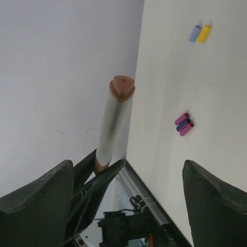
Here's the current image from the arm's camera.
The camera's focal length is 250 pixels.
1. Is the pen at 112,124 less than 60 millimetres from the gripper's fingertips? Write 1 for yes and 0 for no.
1
